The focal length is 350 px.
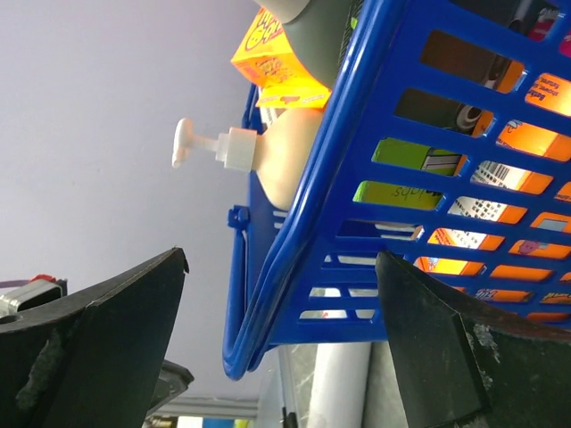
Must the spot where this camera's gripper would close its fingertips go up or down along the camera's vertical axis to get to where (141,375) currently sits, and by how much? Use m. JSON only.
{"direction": "down", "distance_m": 0.032}

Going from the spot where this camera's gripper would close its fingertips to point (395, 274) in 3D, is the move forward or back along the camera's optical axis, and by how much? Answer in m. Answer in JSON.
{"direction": "back", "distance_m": 0.029}

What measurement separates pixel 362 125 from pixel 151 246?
689 millimetres

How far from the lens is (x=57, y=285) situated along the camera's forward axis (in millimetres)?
341

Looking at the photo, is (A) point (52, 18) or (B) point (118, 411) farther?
(A) point (52, 18)

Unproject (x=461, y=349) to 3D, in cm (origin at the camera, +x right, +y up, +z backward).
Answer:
(3.6, -2.9, -7.3)

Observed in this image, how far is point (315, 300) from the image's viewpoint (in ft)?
0.501

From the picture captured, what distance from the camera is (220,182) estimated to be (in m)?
0.690

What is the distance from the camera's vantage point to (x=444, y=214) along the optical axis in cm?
14.2

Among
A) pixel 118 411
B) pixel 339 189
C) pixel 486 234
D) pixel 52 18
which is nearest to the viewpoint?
pixel 118 411

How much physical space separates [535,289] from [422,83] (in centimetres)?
15.5

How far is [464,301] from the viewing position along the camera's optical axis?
0.287 ft

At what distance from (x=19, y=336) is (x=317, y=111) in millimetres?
251

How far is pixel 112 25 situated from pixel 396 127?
0.658 metres

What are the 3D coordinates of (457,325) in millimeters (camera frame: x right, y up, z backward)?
(36, -25, -75)

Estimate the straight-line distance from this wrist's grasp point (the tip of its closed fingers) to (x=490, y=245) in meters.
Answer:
0.102

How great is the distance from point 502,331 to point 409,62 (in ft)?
0.246

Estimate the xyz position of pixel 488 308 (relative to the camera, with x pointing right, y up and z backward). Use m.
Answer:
(0.047, -0.023, -0.083)

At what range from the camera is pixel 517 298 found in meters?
0.202

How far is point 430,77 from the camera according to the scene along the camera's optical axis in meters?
0.104

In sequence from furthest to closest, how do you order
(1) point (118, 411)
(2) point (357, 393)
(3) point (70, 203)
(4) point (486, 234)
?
1. (3) point (70, 203)
2. (2) point (357, 393)
3. (4) point (486, 234)
4. (1) point (118, 411)

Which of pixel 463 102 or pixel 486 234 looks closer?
pixel 463 102

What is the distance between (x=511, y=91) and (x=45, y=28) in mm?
724

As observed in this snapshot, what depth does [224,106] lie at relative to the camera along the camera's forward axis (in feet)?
2.161

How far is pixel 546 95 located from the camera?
0.135m

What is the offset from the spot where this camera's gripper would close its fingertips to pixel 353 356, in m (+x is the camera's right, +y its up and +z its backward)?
(0.078, -0.152, -0.264)

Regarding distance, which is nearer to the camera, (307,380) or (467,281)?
(467,281)
